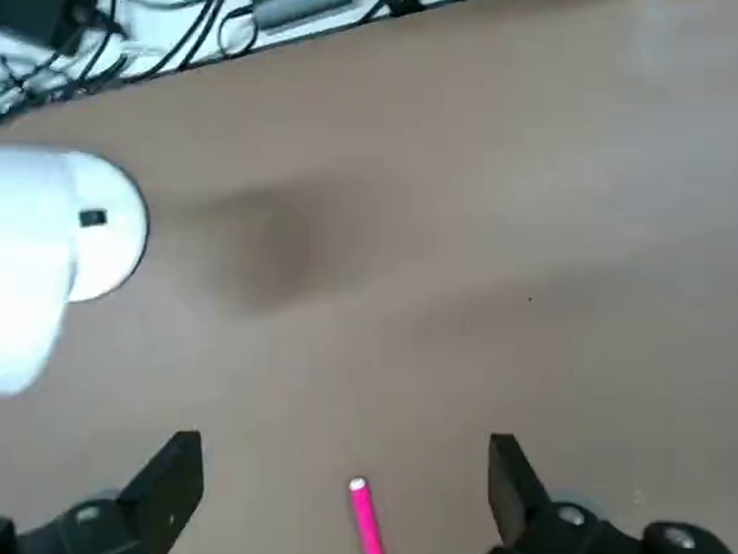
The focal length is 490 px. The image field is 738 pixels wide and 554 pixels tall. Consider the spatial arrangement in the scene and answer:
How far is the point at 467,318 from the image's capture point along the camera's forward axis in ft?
1.562

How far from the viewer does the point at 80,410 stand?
1.540 ft

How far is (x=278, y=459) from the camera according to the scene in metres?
0.472

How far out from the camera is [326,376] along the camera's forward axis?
47.3 centimetres

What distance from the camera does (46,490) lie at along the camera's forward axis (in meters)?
0.468

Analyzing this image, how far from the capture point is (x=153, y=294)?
47.1 centimetres

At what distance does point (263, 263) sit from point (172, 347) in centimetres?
11.9

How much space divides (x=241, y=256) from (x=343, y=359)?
13.9cm

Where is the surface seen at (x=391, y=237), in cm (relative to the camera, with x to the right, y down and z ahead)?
(2.2, -3.8, 47.5)

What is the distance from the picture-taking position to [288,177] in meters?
0.473

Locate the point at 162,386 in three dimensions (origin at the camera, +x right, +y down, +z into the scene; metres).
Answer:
(-0.199, 0.106, 0.471)

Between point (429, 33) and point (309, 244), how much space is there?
236 millimetres

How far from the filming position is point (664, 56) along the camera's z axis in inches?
18.87

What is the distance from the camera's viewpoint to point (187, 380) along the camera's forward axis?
471mm

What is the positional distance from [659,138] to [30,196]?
52.0 centimetres

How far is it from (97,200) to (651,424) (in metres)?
0.574

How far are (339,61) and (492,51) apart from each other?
0.149 m

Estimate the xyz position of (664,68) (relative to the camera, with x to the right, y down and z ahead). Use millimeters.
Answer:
(293, -206, 479)
